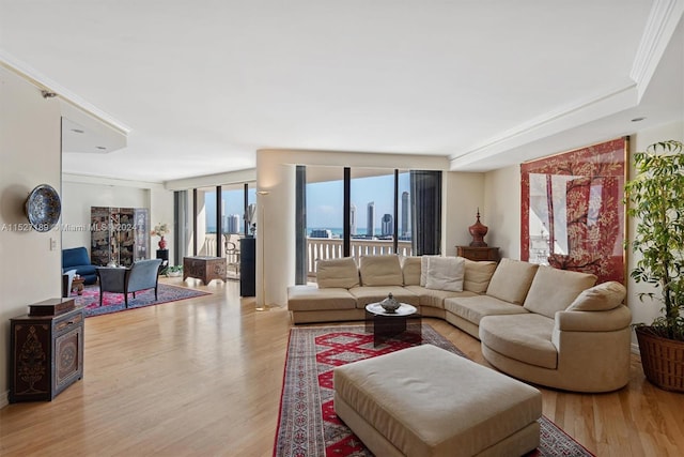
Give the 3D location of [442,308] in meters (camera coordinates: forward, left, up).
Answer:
(4.71, -1.39, -1.10)

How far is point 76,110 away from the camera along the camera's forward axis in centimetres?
339

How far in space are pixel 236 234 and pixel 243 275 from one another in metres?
2.56

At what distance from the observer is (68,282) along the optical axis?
5.82 m

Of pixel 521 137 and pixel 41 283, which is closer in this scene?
pixel 41 283

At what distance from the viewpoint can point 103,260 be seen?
27.6ft

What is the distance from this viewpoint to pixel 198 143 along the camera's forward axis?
5227 millimetres

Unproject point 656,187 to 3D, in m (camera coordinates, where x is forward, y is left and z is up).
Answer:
(2.89, -2.66, 0.34)

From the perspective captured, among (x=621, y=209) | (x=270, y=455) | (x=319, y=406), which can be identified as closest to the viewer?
(x=270, y=455)

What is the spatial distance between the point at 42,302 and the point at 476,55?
392 cm

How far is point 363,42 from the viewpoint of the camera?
2301mm

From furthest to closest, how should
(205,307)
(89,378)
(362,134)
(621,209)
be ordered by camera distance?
(205,307)
(362,134)
(621,209)
(89,378)

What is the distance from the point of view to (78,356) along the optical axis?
9.71 feet

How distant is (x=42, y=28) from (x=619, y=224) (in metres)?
5.28

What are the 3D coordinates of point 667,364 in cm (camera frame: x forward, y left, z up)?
(278, -264, -110)

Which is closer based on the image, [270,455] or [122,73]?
[270,455]

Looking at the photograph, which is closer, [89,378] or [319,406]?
[319,406]

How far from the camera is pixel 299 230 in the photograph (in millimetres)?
6184

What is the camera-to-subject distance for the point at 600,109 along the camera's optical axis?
10.2 ft

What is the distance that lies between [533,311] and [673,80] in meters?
2.45

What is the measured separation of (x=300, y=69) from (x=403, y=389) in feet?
7.84

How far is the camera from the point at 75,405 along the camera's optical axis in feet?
8.50

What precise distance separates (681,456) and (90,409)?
3876 millimetres
